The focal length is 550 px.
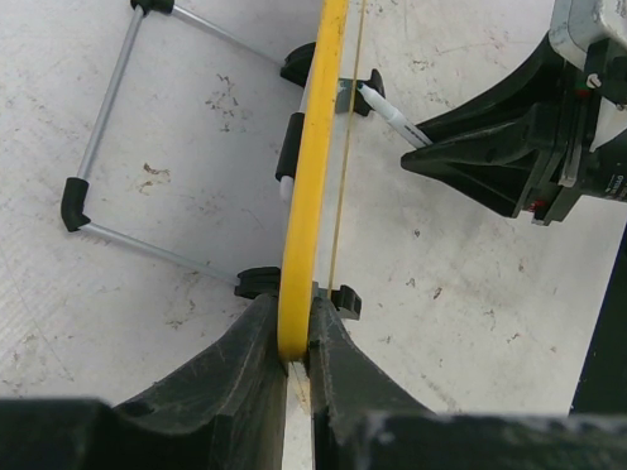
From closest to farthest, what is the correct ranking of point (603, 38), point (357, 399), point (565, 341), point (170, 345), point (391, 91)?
point (357, 399), point (603, 38), point (170, 345), point (391, 91), point (565, 341)

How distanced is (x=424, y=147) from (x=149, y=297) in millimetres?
187

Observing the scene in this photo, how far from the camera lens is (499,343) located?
0.41 meters

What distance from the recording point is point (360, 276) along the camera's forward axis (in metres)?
0.36

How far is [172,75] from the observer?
0.33 meters

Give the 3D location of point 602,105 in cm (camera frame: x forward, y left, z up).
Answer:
(24.3, -12.9, 5.8)

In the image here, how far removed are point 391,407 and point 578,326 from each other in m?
0.44

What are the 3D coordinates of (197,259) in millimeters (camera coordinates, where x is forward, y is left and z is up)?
(304, 64, -14)

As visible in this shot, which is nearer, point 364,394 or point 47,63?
point 364,394

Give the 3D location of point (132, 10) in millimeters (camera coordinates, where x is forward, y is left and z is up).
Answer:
(321, 106, 131)

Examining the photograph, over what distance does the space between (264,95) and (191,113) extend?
2.12 inches

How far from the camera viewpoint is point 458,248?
1.341 ft

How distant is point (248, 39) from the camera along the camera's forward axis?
0.36 metres

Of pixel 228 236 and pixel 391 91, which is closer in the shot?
pixel 228 236

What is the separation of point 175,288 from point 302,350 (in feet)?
0.64

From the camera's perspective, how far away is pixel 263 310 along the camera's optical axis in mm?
127

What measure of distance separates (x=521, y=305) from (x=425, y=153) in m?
0.17

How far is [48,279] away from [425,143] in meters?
0.23

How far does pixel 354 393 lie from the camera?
0.268 ft

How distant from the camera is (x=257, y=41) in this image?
1.186ft

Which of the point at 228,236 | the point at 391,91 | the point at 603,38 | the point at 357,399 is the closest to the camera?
the point at 357,399

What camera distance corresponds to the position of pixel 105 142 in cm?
29.5

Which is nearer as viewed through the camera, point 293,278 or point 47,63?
point 293,278
